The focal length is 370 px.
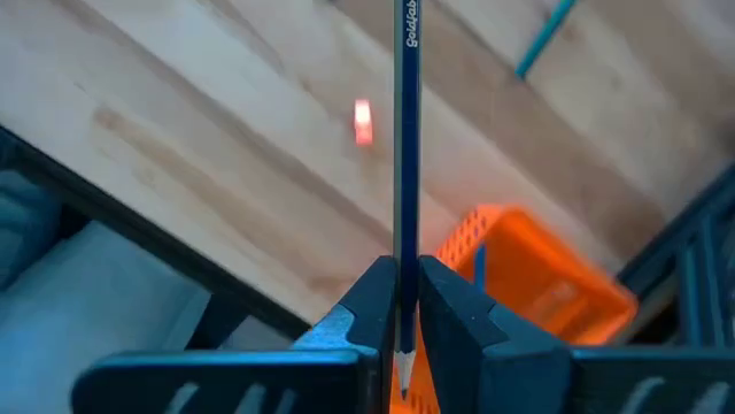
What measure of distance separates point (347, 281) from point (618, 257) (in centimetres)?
20.1

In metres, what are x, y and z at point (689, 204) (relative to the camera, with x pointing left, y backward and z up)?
(-0.225, -0.263, 0.002)

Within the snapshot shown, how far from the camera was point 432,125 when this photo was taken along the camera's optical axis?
241mm

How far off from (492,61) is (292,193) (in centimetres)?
15.3

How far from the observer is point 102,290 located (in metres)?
0.470

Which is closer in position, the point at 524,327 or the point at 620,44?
the point at 524,327

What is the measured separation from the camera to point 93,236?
502 mm

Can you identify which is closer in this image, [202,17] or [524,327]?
[524,327]

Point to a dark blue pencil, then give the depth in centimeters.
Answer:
(405, 138), 9.6 centimeters

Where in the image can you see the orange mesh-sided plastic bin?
(540, 270)

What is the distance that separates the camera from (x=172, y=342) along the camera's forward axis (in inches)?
21.66

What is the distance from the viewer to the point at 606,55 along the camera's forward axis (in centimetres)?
23.3

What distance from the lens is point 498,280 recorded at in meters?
0.264

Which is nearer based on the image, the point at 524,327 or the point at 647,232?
the point at 524,327

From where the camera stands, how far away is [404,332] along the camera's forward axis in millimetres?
101

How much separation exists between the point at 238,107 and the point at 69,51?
10.1cm

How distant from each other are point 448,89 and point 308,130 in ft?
0.304

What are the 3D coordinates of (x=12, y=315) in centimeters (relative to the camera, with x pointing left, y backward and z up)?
(43.5, -44.2, -12.9)

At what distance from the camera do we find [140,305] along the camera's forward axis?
0.492 metres
